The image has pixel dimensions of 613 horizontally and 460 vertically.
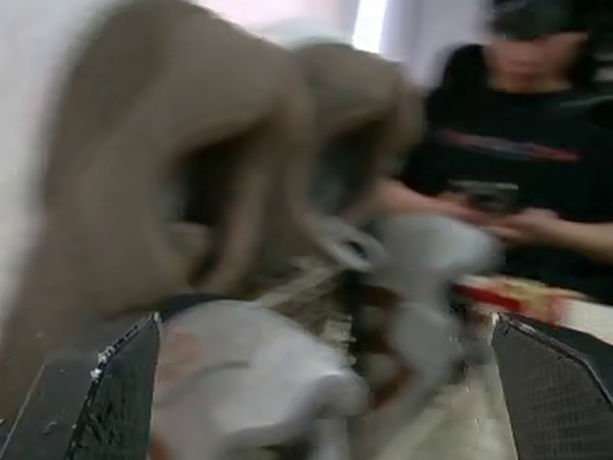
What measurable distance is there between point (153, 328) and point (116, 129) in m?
0.13

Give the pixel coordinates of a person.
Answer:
[552,131]

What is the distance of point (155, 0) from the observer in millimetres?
227

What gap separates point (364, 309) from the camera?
31.4 cm

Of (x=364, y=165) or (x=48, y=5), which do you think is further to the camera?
(x=364, y=165)

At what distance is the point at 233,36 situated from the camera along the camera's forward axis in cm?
22.6

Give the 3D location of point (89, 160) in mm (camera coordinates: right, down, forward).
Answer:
(-69, -22, 212)

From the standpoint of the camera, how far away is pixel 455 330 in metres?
0.31

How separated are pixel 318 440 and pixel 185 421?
0.04 meters

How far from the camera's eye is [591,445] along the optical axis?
0.07m

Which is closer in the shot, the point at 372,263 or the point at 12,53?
the point at 12,53

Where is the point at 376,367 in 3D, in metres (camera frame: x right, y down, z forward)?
(0.032, 0.065, 0.313)

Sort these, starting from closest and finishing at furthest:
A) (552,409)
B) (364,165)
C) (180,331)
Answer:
(552,409)
(180,331)
(364,165)

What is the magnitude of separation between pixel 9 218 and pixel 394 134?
0.16 metres

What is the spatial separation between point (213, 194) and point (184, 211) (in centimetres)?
1.3

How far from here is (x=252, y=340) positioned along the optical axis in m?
0.20

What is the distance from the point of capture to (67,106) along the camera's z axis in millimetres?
216

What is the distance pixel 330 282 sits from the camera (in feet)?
1.03
